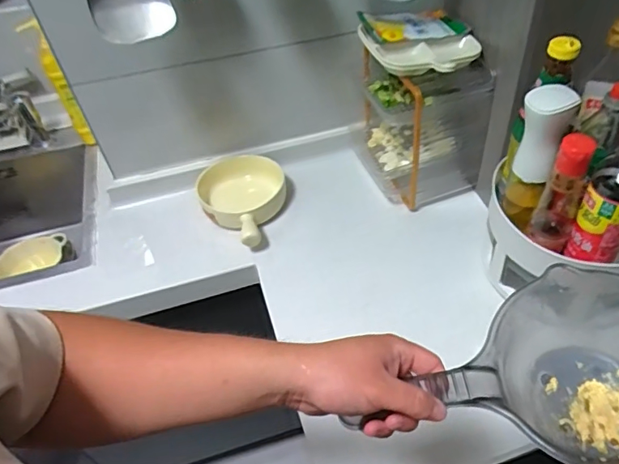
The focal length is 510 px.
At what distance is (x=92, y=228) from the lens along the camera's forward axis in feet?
2.87

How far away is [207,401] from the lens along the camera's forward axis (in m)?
0.36

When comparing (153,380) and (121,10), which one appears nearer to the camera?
(153,380)

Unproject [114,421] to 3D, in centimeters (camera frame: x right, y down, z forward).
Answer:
(-13.5, 13.3, 36.3)

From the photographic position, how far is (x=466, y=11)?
0.76 m

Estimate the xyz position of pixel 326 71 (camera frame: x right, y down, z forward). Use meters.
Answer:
(0.031, -0.271, 0.870)

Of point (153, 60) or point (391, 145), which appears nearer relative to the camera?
point (153, 60)

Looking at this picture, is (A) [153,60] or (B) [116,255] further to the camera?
(B) [116,255]

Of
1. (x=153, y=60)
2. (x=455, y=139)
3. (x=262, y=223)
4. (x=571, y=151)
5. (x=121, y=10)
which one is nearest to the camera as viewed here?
(x=571, y=151)

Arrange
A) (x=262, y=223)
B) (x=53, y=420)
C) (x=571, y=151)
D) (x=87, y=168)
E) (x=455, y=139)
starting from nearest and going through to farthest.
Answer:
(x=53, y=420)
(x=571, y=151)
(x=455, y=139)
(x=262, y=223)
(x=87, y=168)

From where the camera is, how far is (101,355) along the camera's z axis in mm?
365

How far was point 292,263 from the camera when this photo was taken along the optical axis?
89.9 centimetres

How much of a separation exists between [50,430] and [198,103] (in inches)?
26.74

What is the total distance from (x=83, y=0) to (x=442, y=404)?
566mm

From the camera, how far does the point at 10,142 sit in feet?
3.40

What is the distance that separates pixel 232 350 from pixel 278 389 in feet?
0.14

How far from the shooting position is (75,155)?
1.06 metres

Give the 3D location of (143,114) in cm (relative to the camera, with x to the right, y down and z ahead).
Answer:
(-29.2, -20.8, 94.1)

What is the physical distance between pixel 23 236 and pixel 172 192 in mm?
456

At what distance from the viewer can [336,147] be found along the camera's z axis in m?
0.93

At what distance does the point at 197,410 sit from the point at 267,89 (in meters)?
0.65

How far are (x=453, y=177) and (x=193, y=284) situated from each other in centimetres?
45.3

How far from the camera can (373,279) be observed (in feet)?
2.96
